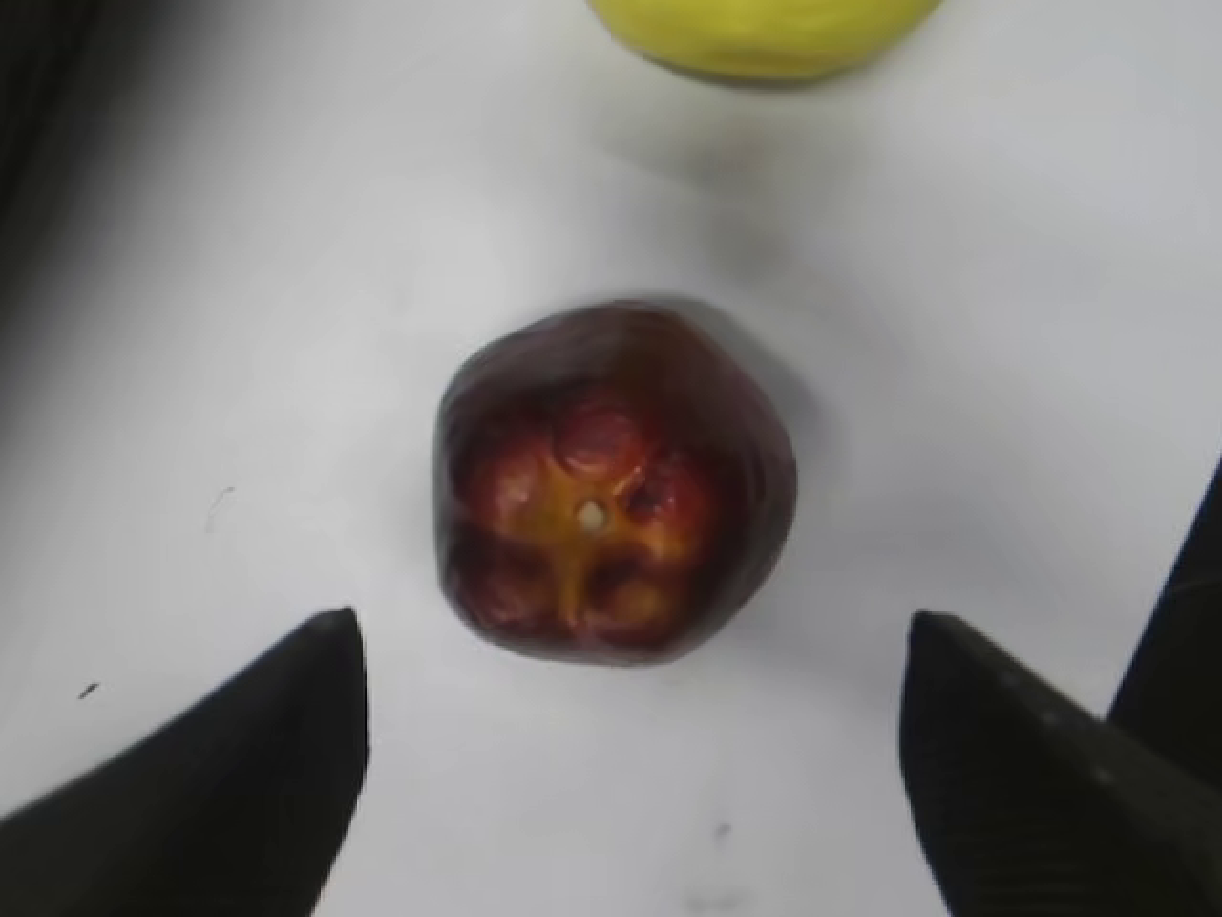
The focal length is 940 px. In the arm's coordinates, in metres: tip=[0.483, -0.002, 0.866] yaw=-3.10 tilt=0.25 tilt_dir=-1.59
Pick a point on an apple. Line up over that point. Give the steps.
Apple: at (610, 478)
Spot straight below the gripper: (625, 623)
Offset right in the picture ≈ -0.002 m
Offset up in the picture ≈ 0.022 m
Picture right, in the arm's axes = (cos(yaw), sin(yaw)) = (cos(-3.10), sin(-3.10)) = (-0.999, -0.042)
Picture up, in the arm's axes = (-sin(yaw), cos(yaw)) = (0.042, -0.999)
Move = offset right × picture right + offset up × picture up = -0.002 × (-0.999, -0.042) + 0.022 × (0.042, -0.999) = (0.003, -0.022) m
New position = tip + move = (0.483, -0.002) + (0.003, -0.022) = (0.486, -0.024) m
Distance to move = √(0.003² + (-0.022)²) = 0.022 m
Lined up before the move (within 0.02 m)? 0.022 ≥ 0.02, so no
